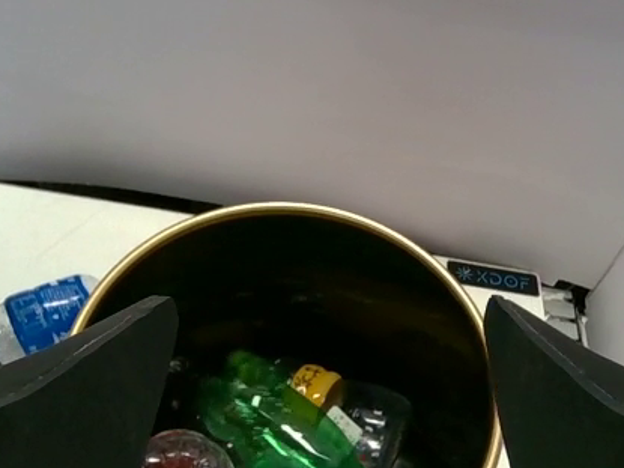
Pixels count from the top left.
1. Work out how far the green bottle at x=310, y=455 is from the camera's viewpoint. (Unit: centimetres)
39.8 centimetres
2. Range to the tag at x=492, y=277, in centimetres?
68.8 centimetres
3. quick q: pixel x=382, y=443 under 20 centimetres from the cam?
no
4. distance from the tag at x=492, y=277 to the bin at x=310, y=209, in centimetres?
38.6 centimetres
5. Find the distance between the bin at x=310, y=209 and the camera. (Unit: centimetres)
37.5 centimetres
6. If you stretched a string from pixel x=382, y=443 straight to the green bottle at x=310, y=455, how long would it be, in centimetres?
5.0 centimetres
7. Need to know how much deeper pixel x=448, y=265 is than pixel x=161, y=21. (Unit: centimetres)
14.1 centimetres
8. distance pixel x=448, y=265 and pixel x=54, y=107
(Unit: centimetres)
47.4 centimetres
